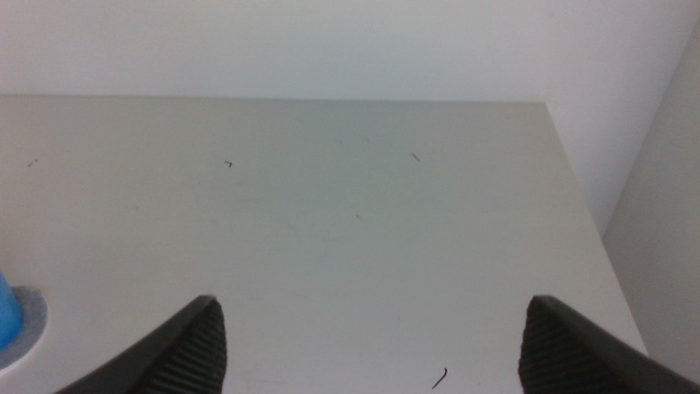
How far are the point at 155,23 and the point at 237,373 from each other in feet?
1.479

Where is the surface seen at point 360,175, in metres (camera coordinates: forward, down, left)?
(0.548, -0.022, -0.011)

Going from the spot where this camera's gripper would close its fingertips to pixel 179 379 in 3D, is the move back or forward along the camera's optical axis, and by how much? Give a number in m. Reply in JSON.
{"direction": "back", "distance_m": 0.029}

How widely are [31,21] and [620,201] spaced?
866 millimetres

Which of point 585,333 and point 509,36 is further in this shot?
point 509,36

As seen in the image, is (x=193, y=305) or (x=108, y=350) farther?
(x=108, y=350)

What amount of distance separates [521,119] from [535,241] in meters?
0.213

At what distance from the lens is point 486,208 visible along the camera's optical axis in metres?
0.504

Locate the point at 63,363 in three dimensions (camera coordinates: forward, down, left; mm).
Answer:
(382, 129, 220)

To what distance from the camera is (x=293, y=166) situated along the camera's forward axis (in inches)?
22.13

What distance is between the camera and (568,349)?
0.097 metres

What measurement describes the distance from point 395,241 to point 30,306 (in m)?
0.322

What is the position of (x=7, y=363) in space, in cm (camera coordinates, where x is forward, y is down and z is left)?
(37.8, 12.9, 26.3)

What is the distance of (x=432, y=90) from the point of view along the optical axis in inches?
26.08

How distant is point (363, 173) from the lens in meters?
0.552

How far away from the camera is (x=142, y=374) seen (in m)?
0.079

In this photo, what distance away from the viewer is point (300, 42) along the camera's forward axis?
624 mm

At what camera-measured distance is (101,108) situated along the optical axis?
664 mm

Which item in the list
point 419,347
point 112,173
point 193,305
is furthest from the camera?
point 112,173

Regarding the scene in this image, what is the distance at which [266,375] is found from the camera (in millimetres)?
371

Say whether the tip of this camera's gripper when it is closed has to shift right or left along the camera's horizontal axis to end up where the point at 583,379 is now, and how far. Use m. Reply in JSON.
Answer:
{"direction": "right", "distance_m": 0.036}

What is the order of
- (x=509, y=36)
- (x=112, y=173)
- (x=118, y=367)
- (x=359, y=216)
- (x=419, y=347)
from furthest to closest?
(x=509, y=36)
(x=112, y=173)
(x=359, y=216)
(x=419, y=347)
(x=118, y=367)

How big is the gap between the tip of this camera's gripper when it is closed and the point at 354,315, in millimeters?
298

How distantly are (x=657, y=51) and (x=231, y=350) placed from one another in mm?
609

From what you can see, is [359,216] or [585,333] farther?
[359,216]

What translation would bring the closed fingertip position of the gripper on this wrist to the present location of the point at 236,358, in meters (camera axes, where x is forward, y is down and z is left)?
(0.264, 0.094, 0.094)

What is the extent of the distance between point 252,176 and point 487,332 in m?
0.297
